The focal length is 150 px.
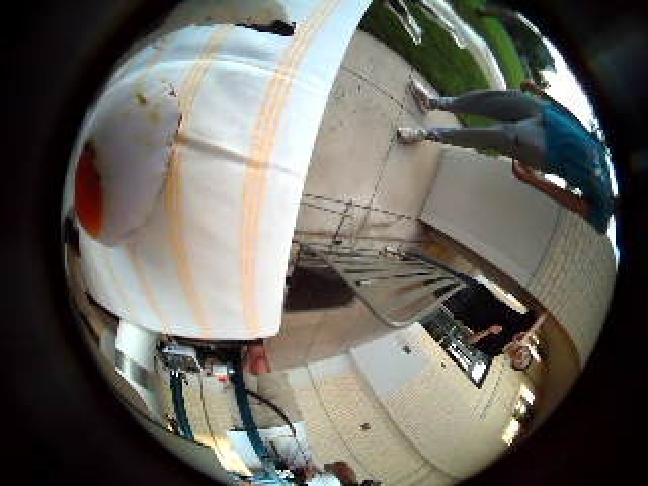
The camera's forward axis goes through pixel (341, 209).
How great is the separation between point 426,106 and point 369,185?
793 millimetres

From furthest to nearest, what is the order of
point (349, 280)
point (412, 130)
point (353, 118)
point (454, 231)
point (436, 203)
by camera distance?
point (436, 203) → point (454, 231) → point (412, 130) → point (353, 118) → point (349, 280)

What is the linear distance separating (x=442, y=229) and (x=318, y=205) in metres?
1.086

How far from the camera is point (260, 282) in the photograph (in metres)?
0.132

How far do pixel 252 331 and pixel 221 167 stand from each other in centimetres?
19.6

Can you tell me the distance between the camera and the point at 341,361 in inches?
84.61

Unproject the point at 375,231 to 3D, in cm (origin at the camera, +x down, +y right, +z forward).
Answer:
(7.3, 30.8, 122.6)

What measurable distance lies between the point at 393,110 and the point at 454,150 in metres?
0.739

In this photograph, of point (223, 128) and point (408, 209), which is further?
point (408, 209)

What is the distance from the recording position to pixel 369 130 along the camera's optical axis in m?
0.843

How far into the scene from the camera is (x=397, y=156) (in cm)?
101.1

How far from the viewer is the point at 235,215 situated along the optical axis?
0.100 meters

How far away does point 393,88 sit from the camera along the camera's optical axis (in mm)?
767

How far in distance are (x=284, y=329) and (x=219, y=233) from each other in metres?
1.644

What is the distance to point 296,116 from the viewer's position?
0.091m

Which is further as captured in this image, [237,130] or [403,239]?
[403,239]

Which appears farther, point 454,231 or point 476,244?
point 454,231

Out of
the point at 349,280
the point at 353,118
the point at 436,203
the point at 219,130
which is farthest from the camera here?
the point at 436,203

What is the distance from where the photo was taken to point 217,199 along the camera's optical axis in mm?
90

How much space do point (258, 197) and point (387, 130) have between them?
1.067 metres

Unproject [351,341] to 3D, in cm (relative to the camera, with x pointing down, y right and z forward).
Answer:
(197.3, 22.2, 213.5)

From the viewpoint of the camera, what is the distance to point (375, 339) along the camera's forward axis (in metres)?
2.644

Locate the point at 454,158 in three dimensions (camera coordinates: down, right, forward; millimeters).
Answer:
(-581, 1054, 1089)
